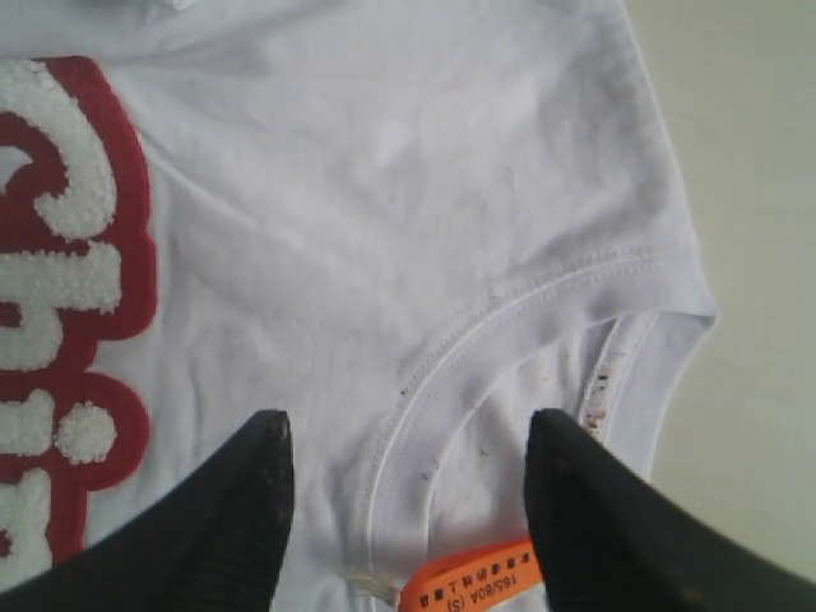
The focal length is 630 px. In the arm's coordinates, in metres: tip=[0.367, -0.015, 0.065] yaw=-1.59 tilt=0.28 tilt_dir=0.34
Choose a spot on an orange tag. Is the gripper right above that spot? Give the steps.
Orange tag: at (472, 580)
Going straight down, the gripper lands at: (431, 367)
Error right in the image ≈ 0.014 m
Error up in the image ≈ -0.059 m
Image right, in the arm's axes = (cos(yaw), sin(yaw)) = (cos(-1.59), sin(-1.59)) = (-0.019, -1.000)
Image up, in the arm's axes = (-sin(yaw), cos(yaw)) = (1.000, -0.019)
Move = error right * image right + error up * image up = 0.014 * (-0.019, -1.000) + (-0.059) * (1.000, -0.019) = (-0.059, -0.013) m
New position = tip + move = (0.367, -0.015) + (-0.059, -0.013) = (0.308, -0.028) m
Distance to move = sqrt((-0.059)^2 + (-0.013)^2) = 0.060 m
Lined up (within 0.02 m)? 0.060 >= 0.02, so no
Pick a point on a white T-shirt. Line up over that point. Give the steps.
White T-shirt: at (421, 226)
Going straight down, the gripper lands at: (431, 367)
Error right in the image ≈ -0.004 m
Error up in the image ≈ 0.043 m
Image right, in the arm's axes = (cos(yaw), sin(yaw)) = (cos(-1.59), sin(-1.59)) = (-0.019, -1.000)
Image up, in the arm's axes = (-sin(yaw), cos(yaw)) = (1.000, -0.019)
Move = error right * image right + error up * image up = -0.004 * (-0.019, -1.000) + 0.043 * (1.000, -0.019) = (0.043, 0.003) m
New position = tip + move = (0.367, -0.015) + (0.043, 0.003) = (0.410, -0.012) m
Distance to move = sqrt(0.043^2 + 0.003^2) = 0.043 m
Lined up to begin with (within 0.02 m)? 0.043 >= 0.02, so no
